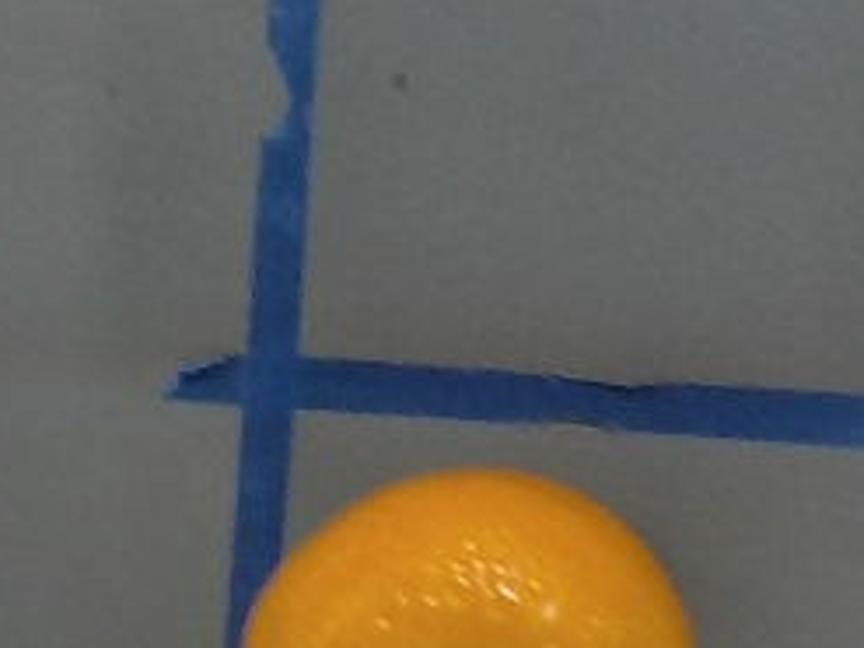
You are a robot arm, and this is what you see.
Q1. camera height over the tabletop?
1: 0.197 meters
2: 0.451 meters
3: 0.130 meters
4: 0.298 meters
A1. 4

